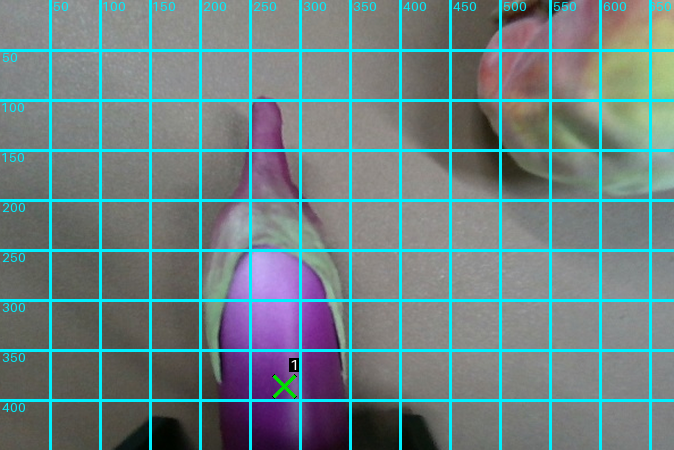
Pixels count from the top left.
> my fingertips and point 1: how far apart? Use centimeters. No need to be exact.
About 7 centimeters from point 1.
